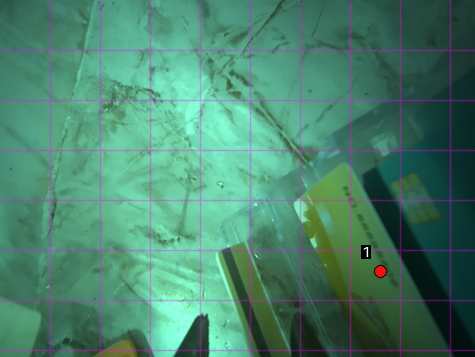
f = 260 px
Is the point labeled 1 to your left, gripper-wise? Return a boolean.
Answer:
False
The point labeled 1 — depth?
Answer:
2.6 inches
